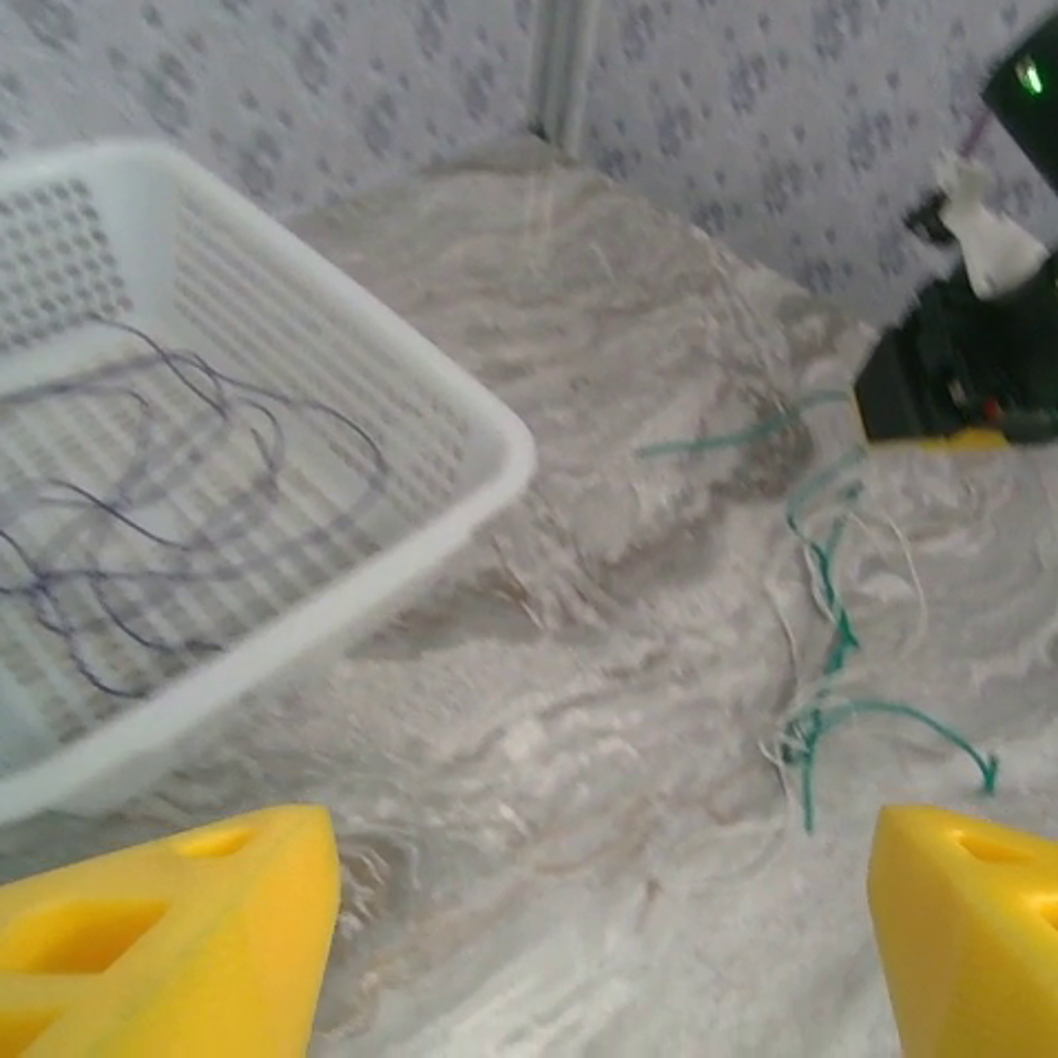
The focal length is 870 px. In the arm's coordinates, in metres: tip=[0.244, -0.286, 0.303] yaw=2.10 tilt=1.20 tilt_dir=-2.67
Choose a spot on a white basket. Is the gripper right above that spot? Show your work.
White basket: pixel (348, 306)
Where the gripper would land: below the picture
Error right in the picture ≈ -0.102 m
Error up in the picture ≈ 0.337 m
Picture right, in the arm's axes = (cos(yaw), sin(yaw)) = (cos(2.10), sin(2.10)) = (-0.505, 0.863)
Picture up, in the arm's axes = (-sin(yaw), cos(yaw)) = (-0.863, -0.505)
Move = error right × picture right + error up × picture up = -0.102 × (-0.505, 0.863) + 0.337 × (-0.863, -0.505) = (-0.239, -0.258) m
Goal = tip + move = (0.244, -0.286) + (-0.239, -0.258) = (0.005, -0.544) m
Distance to move = √((-0.239)² + (-0.258)²) = 0.352 m
Lined up (within 0.02 m)? 0.352 ≥ 0.02, so no
